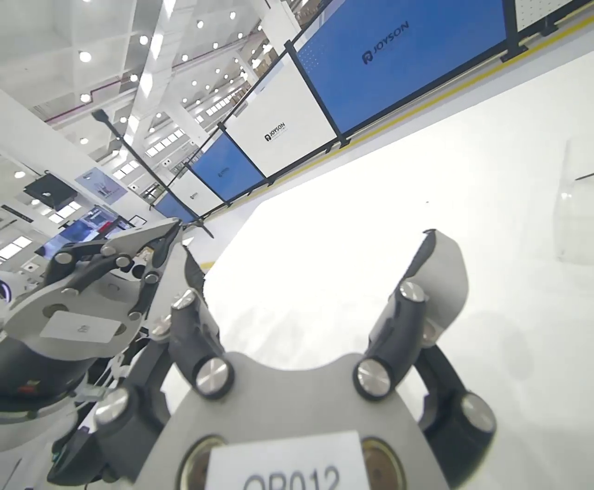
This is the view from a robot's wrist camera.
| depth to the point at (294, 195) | 0.6 m |
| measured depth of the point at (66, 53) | 4.0 m |
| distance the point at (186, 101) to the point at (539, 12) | 6.7 m |
